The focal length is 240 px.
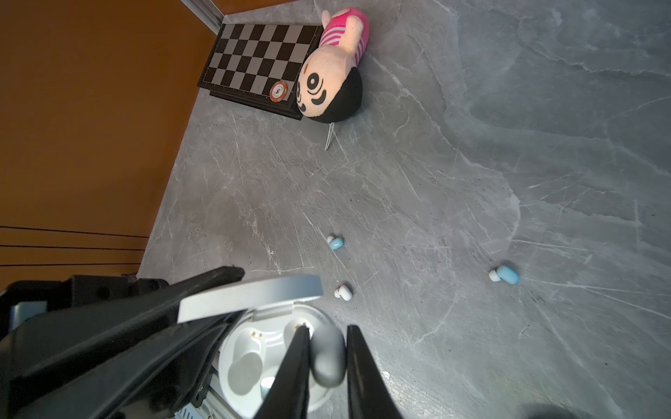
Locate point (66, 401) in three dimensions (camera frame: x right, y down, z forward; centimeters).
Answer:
(-8.9, 6.4, 8.0)

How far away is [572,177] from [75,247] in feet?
3.007

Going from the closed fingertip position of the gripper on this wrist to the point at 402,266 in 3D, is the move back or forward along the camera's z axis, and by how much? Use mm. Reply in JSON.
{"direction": "forward", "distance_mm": 233}

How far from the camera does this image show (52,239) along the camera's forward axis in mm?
511

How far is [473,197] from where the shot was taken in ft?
1.000

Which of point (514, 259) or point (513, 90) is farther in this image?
point (513, 90)

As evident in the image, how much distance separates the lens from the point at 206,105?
611 mm

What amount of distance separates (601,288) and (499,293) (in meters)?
0.088

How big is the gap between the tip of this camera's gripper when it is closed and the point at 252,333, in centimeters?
3.9

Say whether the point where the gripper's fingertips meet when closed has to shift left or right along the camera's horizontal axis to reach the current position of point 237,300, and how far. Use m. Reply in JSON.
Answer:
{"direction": "left", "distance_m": 0.032}

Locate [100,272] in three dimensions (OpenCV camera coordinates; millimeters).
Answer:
(-577, 166, 596)

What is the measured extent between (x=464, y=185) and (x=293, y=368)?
1.038ft

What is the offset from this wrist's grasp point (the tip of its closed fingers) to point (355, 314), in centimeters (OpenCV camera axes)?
(4.2, 10.2, 24.9)

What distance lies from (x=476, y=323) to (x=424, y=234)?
0.368 ft

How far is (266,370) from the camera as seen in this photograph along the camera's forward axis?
106 millimetres

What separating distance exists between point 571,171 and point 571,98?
0.277 feet

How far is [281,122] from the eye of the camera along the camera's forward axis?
0.482 meters

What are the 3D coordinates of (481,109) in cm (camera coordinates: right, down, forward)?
(21.0, -11.9, 32.1)

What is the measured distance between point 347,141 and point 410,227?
171 millimetres

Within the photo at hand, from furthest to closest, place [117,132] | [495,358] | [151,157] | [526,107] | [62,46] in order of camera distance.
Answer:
[151,157]
[117,132]
[62,46]
[526,107]
[495,358]

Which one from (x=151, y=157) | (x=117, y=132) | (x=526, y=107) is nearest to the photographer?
(x=526, y=107)

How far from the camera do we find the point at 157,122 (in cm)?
62.3

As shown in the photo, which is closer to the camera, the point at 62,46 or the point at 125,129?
the point at 62,46

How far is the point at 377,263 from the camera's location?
0.343m

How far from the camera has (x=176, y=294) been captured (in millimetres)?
95

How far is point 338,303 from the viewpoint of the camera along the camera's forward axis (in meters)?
0.358

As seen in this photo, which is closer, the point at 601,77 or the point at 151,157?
the point at 601,77
